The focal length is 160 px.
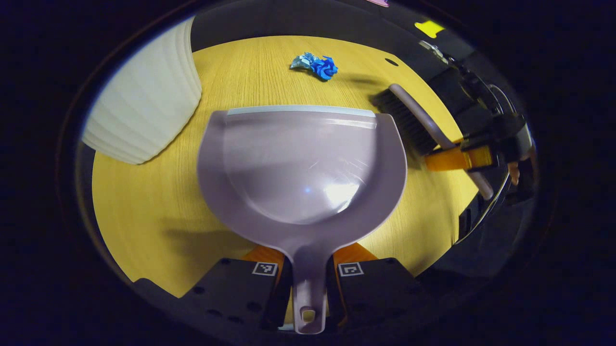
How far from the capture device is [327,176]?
15.9 cm

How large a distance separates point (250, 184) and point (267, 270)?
0.333ft

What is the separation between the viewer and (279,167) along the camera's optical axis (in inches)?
6.18

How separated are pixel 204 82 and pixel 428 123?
0.41 meters

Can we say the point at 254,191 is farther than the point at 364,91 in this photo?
No

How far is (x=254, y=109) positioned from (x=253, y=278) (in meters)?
0.18

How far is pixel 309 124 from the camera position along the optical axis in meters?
0.17

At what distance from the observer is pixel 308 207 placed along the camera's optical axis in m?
0.15

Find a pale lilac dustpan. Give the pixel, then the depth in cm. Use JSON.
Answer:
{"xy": [303, 168], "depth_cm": 15.9}

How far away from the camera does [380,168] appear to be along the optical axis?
0.507ft

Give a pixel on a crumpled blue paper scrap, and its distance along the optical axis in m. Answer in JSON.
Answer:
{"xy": [314, 65], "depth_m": 0.216}

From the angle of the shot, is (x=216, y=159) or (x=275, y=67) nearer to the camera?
(x=216, y=159)

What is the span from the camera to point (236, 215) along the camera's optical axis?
121 mm

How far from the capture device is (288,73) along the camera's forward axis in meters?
0.23

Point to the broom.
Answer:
(409, 117)

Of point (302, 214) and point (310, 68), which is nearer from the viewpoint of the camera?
point (302, 214)

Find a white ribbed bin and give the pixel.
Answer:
(144, 101)

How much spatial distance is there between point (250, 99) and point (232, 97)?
0.03 meters

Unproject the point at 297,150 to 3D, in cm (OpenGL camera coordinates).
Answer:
(-1.1, 3.1, -16.2)

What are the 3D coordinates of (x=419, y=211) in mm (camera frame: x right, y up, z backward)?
(181, -66, -194)

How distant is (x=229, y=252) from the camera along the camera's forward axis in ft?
0.46
